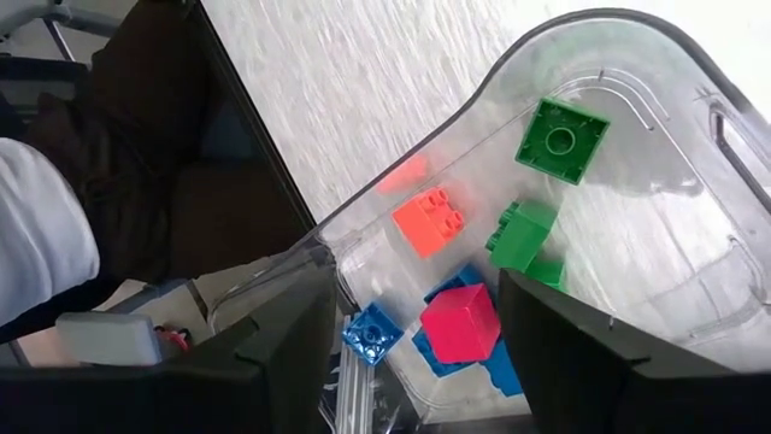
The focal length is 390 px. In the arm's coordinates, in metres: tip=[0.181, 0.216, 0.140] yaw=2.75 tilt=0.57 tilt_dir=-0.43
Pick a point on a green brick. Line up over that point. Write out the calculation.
Green brick: pixel (566, 132)
Going straight down, the gripper lands at: (538, 182)
Error right in the picture ~ 0.013 m
Error up in the picture ~ 0.030 m
Picture right, in the arm's axes = (cos(yaw), sin(yaw)) = (cos(2.75), sin(2.75)) = (-0.924, 0.382)
Picture up, in the arm's axes = (-sin(yaw), cos(yaw)) = (-0.382, -0.924)
Move = error right * picture right + error up * picture up = 0.013 * (-0.924, 0.382) + 0.030 * (-0.382, -0.924) = (-0.023, -0.023) m
New position = tip + move = (0.181, 0.216) + (-0.023, -0.023) = (0.158, 0.193) m
Length of the move = sqrt((-0.023)**2 + (-0.023)**2) = 0.033 m
Lined up already (within 0.02 m)? 0.033 >= 0.02, so no
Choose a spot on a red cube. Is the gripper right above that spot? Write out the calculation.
Red cube: pixel (459, 318)
Going straight down, the gripper lands at: (538, 182)
Error right in the picture ~ -0.018 m
Error up in the picture ~ -0.062 m
Picture right, in the arm's axes = (cos(yaw), sin(yaw)) = (cos(2.75), sin(2.75)) = (-0.924, 0.382)
Picture up, in the arm's axes = (-sin(yaw), cos(yaw)) = (-0.382, -0.924)
Move = error right * picture right + error up * picture up = -0.018 * (-0.924, 0.382) + (-0.062) * (-0.382, -0.924) = (0.040, 0.050) m
New position = tip + move = (0.181, 0.216) + (0.040, 0.050) = (0.221, 0.266) m
Length of the move = sqrt(0.040**2 + 0.050**2) = 0.064 m
Lined up (within 0.02 m)? 0.064 >= 0.02, so no
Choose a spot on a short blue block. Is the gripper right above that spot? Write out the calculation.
Short blue block: pixel (374, 333)
Going straight down, the gripper lands at: (538, 182)
Error right in the picture ~ -0.092 m
Error up in the picture ~ -0.119 m
Picture right, in the arm's axes = (cos(yaw), sin(yaw)) = (cos(2.75), sin(2.75)) = (-0.924, 0.382)
Picture up, in the arm's axes = (-sin(yaw), cos(yaw)) = (-0.382, -0.924)
Move = error right * picture right + error up * picture up = -0.092 * (-0.924, 0.382) + (-0.119) * (-0.382, -0.924) = (0.130, 0.075) m
New position = tip + move = (0.181, 0.216) + (0.130, 0.075) = (0.311, 0.291) m
Length of the move = sqrt(0.130**2 + 0.075**2) = 0.150 m
Lined up (within 0.02 m)? 0.150 >= 0.02, so no
